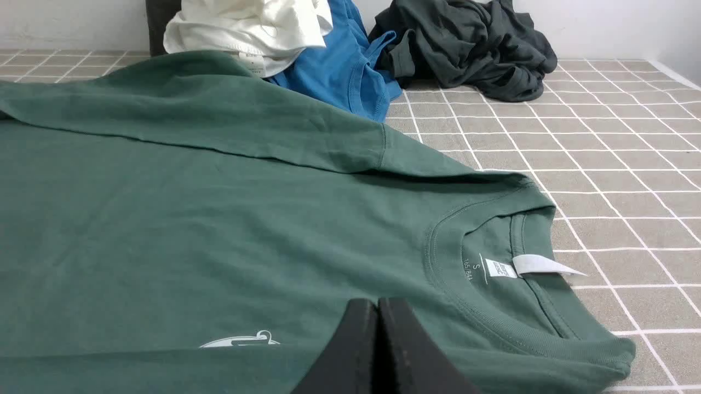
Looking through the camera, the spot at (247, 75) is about 49.3 centimeters away.
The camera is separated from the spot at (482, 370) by 25.7 centimeters.
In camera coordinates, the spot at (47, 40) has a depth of 71.7 centimeters.
